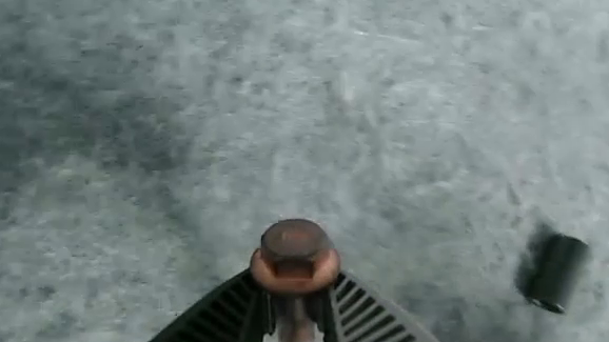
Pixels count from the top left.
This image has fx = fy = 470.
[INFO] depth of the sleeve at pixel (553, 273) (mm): 219
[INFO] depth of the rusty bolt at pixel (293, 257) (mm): 112
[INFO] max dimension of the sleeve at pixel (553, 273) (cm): 4
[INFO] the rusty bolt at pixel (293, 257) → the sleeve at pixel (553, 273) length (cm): 16
